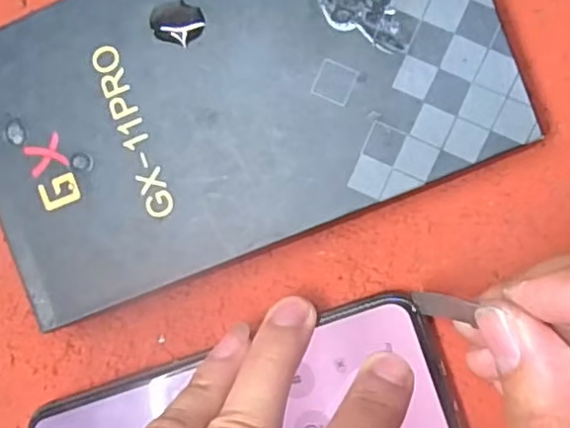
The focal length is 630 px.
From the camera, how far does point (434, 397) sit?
7.60 inches

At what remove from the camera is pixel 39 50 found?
0.22 metres

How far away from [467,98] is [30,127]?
14.1 cm

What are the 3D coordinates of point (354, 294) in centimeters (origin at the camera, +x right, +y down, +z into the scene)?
(2.4, 2.7, 20.8)

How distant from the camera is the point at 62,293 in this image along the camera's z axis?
217 mm

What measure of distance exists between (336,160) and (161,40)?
2.65 inches

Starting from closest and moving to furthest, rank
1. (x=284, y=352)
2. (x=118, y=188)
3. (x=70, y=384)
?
1. (x=284, y=352)
2. (x=118, y=188)
3. (x=70, y=384)

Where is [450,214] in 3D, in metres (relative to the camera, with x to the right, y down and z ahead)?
(0.055, 0.000, 0.199)

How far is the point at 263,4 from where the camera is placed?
7.77 inches

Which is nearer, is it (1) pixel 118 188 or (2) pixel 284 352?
(2) pixel 284 352

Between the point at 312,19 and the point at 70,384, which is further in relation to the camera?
the point at 70,384

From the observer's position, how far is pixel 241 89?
20.0 cm

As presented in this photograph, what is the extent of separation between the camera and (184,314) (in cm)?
22.3

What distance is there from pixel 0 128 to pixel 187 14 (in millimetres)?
72

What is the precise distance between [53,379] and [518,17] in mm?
201

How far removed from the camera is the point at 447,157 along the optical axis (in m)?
0.18

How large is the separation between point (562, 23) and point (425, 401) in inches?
4.99

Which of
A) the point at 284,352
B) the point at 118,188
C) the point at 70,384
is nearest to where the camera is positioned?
the point at 284,352

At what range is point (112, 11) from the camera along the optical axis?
210 millimetres

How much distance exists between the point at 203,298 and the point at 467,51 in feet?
0.39

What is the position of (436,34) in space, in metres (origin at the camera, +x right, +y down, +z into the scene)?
(0.046, -0.053, 0.184)

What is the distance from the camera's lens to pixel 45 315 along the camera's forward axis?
0.22 meters

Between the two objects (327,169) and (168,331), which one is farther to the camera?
(168,331)
